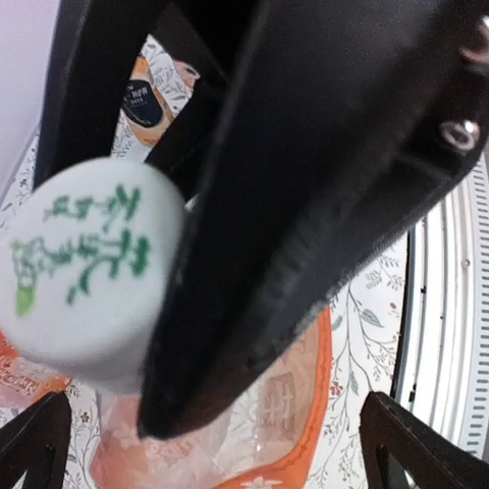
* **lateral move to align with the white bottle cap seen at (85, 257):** 15 millimetres left
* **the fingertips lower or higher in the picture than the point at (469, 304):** lower
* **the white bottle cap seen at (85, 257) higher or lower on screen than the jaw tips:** higher
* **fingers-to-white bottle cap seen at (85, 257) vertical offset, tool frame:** 69 millimetres up
